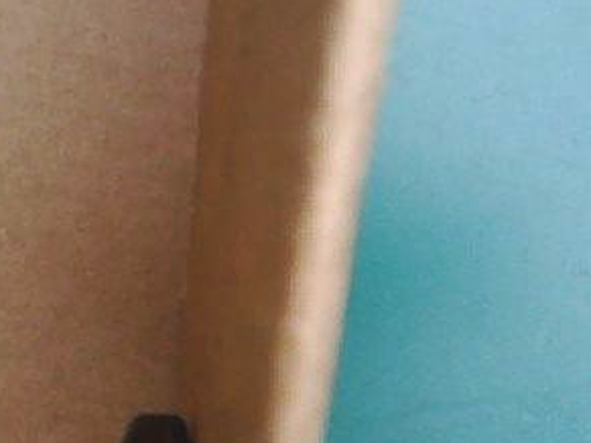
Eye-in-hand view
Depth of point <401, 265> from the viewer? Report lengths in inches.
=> 6.7 in
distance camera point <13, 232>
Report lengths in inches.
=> 6.3 in
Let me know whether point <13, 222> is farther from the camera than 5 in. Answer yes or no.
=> Yes
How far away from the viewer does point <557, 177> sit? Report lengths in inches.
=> 6.6 in
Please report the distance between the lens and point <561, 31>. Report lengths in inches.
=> 6.4 in
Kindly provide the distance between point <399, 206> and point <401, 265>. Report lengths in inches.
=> 0.4 in
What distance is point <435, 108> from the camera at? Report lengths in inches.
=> 6.5 in
